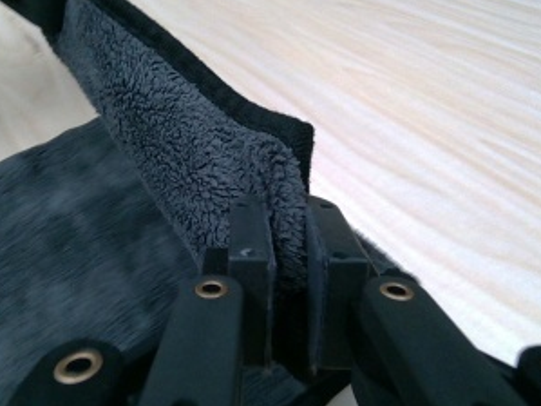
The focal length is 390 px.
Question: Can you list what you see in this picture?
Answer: I see a dark grey fuzzy cloth, a black gripper with brass-coloured rings, and a pale wood-grain surface.

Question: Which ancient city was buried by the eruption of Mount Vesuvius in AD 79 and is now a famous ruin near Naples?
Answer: Pompeii

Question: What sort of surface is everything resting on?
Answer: A pale wood-grain surface

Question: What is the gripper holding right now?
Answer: It is pinching a fuzzy dark grey cloth with a black edge.

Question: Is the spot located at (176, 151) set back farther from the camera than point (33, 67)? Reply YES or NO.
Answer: NO

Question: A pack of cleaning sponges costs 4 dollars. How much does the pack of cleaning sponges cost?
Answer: The pack of cleaning sponges costs 4 dollars.

